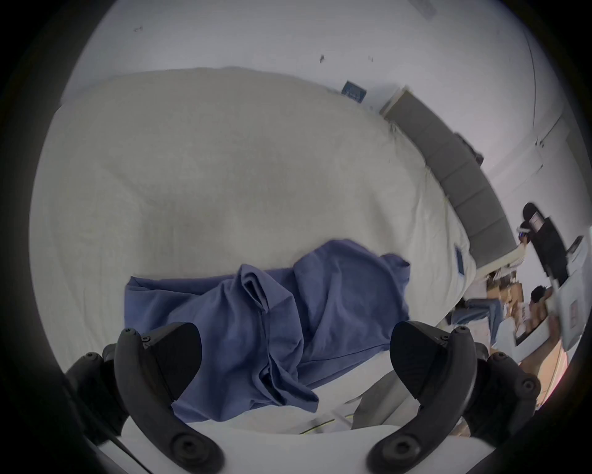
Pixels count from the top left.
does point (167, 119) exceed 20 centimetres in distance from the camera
yep
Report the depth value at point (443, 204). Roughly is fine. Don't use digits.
sixty-five centimetres
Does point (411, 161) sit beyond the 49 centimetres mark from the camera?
yep
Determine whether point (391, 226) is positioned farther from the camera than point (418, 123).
nope
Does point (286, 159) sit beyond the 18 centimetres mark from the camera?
yep
